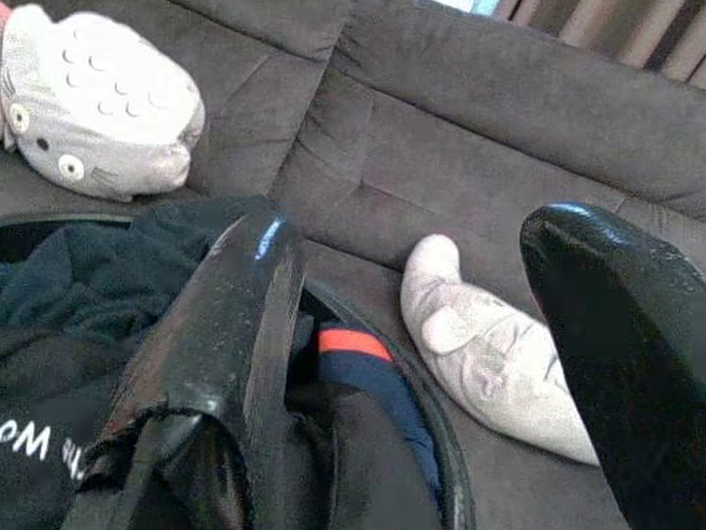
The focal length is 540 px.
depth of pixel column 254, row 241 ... 3 inches
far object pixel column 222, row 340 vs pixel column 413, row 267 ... pixel column 413, row 267
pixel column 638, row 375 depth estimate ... 3 inches
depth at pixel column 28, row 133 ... 31 inches
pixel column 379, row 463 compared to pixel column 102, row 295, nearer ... pixel column 379, row 463
